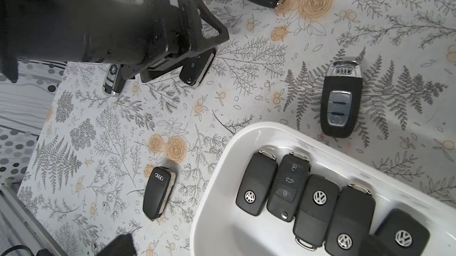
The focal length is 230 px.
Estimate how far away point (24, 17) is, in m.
0.163
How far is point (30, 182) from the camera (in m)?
0.480
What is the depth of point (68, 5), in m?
0.183
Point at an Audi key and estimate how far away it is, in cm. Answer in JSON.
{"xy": [159, 193], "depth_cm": 31.7}
